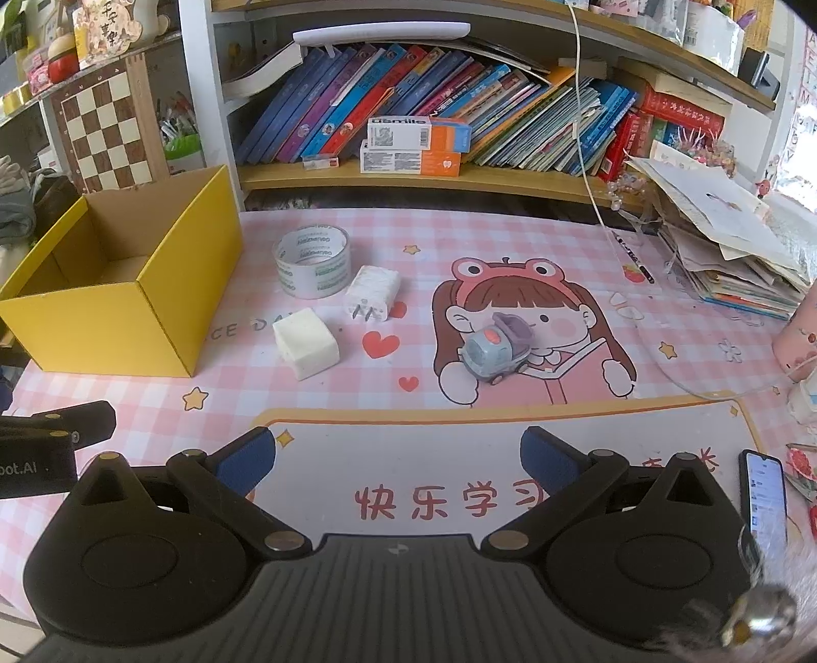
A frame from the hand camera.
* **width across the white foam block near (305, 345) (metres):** 0.05
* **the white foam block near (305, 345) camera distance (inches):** 12
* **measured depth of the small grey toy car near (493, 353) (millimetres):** 296
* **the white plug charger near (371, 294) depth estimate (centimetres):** 36
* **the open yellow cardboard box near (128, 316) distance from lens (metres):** 0.25
